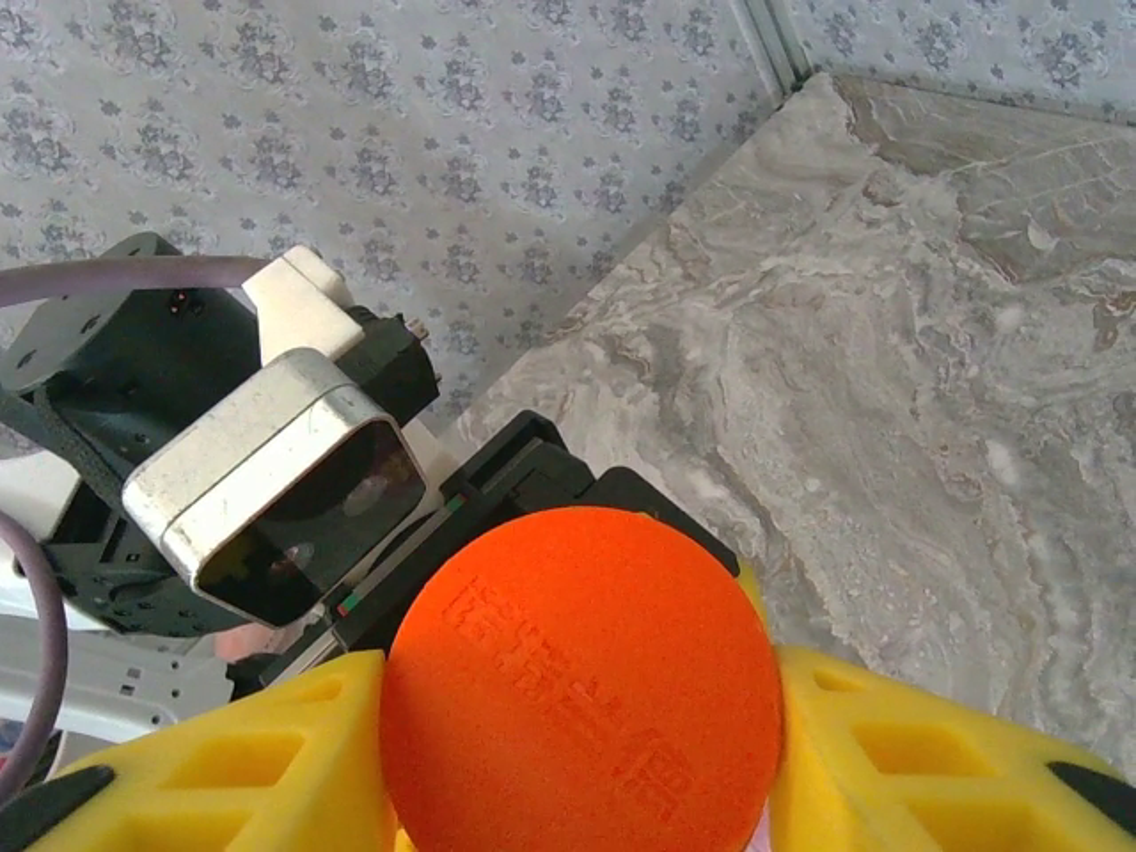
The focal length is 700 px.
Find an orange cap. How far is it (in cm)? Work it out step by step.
Location: (581, 684)
Edge pixels: (386, 679), (778, 679)
Size in pixels = 778 − 386 = 392 px
True size ≈ 4.7 cm
Depth = focal length × true size / size in pixels = 700 × 4.7 / 392 = 8.4 cm
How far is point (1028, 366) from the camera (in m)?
0.44
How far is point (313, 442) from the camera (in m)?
0.11
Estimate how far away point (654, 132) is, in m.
0.76
